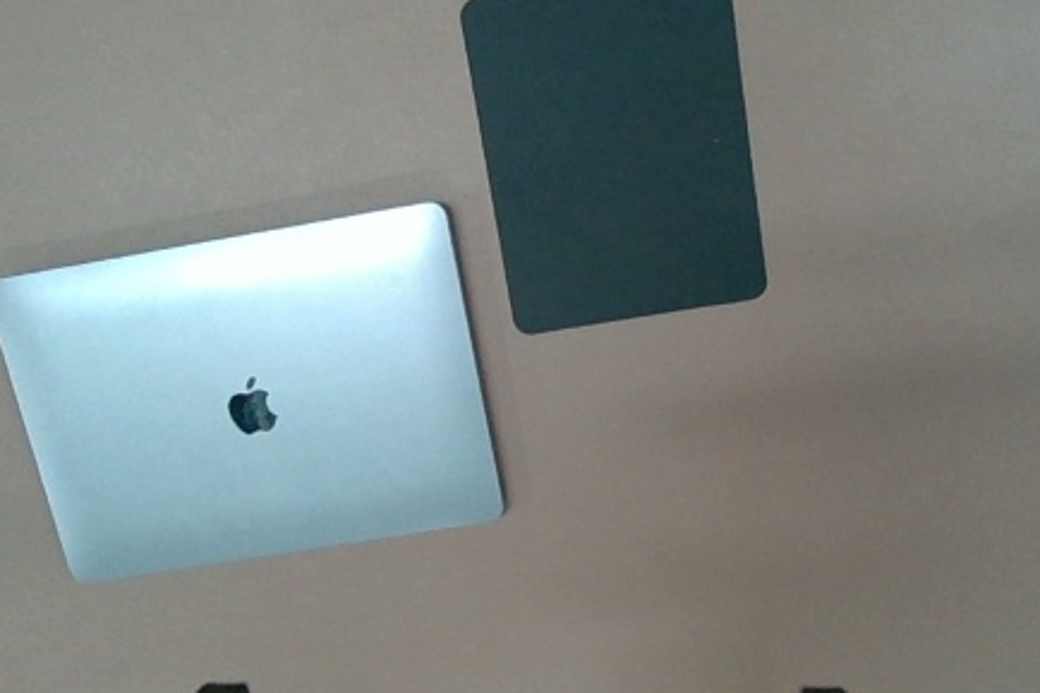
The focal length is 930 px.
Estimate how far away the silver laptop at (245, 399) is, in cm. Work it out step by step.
True span ~ 30.5 cm
Opposite edges: (30, 438), (473, 358)
Span in the image = sqrt((473 - 30)**2 + (438 - 358)**2) = 450 px
Depth = focal length * true span / span in the image = 930 * 30.5 / 450 = 63.0 cm
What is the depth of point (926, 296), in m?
0.598
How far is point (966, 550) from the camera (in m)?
0.634
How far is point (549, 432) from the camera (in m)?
0.620
